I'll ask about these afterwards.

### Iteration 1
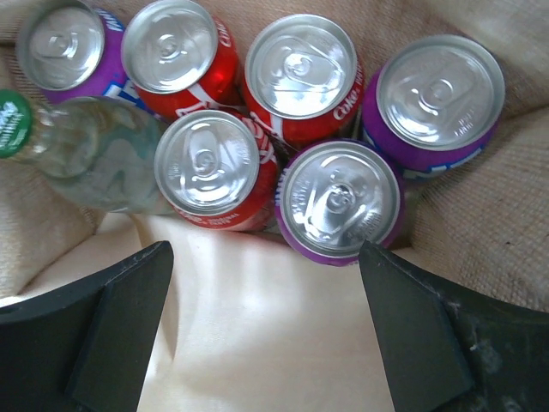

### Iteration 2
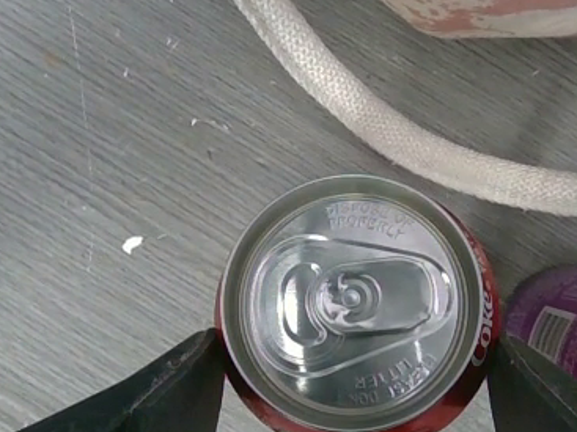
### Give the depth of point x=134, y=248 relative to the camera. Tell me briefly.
Point x=134, y=248 has a depth from the camera of 26.8 cm.

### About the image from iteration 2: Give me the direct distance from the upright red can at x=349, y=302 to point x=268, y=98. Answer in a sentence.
The segment joining the upright red can at x=349, y=302 and point x=268, y=98 has a length of 15.4 cm.

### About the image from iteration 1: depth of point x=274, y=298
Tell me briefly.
From the lens, point x=274, y=298 is about 22.5 cm away.

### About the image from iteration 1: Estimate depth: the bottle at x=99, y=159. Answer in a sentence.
The image puts the bottle at x=99, y=159 at a depth of 17.0 cm.

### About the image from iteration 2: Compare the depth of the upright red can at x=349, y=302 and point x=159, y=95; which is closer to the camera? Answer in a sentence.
Between the upright red can at x=349, y=302 and point x=159, y=95, the one closer to the camera is the upright red can at x=349, y=302.

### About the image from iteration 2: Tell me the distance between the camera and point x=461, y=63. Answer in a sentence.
The estimated depth of point x=461, y=63 from the camera is 25.6 cm.

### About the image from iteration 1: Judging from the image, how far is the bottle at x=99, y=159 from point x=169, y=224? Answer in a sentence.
In the real scene, the bottle at x=99, y=159 and point x=169, y=224 are separated by 9.0 cm, point to point.

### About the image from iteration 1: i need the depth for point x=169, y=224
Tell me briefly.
The range from the camera to point x=169, y=224 is 25.2 cm.

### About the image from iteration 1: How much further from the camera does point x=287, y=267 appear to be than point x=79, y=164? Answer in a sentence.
Point x=287, y=267 is more remote from the camera than point x=79, y=164 by 5.9 cm.

